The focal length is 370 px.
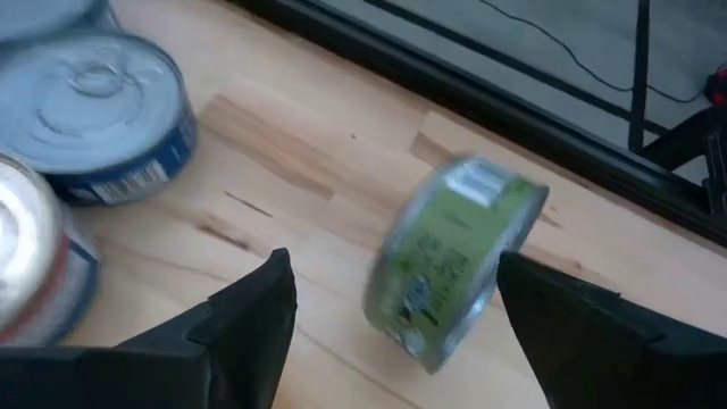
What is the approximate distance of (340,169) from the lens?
0.705 ft

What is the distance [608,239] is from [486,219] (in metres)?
0.157

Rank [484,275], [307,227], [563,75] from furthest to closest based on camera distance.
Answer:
[563,75] > [307,227] > [484,275]

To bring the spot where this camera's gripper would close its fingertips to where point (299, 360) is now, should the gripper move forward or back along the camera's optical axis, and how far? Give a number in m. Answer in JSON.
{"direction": "forward", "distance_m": 0.057}

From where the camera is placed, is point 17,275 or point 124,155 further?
point 124,155

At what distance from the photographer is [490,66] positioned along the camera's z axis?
1.578m

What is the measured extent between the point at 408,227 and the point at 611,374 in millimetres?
67

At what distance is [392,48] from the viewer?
9.78 inches

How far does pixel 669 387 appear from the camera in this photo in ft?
0.180

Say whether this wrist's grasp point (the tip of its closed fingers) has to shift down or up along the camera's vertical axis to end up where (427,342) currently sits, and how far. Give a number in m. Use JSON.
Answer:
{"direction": "down", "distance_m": 0.026}

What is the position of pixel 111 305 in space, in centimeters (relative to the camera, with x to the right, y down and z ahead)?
(-11.3, 4.3, 16.2)

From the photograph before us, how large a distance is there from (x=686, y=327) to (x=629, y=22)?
99.14 inches

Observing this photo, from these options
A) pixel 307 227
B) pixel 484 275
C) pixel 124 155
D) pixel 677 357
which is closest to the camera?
pixel 677 357

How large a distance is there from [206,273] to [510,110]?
206 mm

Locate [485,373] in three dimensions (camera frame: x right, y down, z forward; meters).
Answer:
(0.055, 0.080, 0.178)

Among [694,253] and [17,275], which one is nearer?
[17,275]

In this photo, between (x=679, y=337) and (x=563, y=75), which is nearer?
(x=679, y=337)

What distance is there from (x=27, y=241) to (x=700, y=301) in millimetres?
330

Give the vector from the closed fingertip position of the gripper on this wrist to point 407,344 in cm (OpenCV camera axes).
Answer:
(0.2, 2.9, 1.8)

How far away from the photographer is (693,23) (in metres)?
2.060

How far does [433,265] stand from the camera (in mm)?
116

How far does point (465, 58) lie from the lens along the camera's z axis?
1.562 m

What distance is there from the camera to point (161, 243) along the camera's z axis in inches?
7.00

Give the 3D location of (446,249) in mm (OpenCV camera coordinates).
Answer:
(24, 13, 115)

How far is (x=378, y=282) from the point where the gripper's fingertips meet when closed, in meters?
0.020

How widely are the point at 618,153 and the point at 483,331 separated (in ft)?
0.505

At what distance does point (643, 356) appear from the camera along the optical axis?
5.9cm
